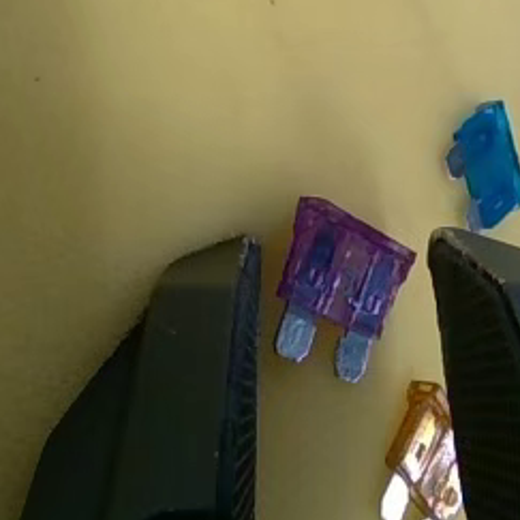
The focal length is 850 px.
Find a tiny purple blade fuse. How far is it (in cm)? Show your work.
Pixel: (343, 279)
Edge pixels: (299, 359), (361, 221)
Span in the image = √((361 − 299)² + (359 − 221)²) = 151 px
Physical span ≈ 1.8 cm
Depth = focal length × physical span / span in the image = 850 × 1.8 / 151 = 10.1 cm
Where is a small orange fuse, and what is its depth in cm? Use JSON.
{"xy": [420, 456], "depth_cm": 11.6}
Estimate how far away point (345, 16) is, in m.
0.118
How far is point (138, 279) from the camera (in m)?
0.086
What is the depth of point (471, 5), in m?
0.147
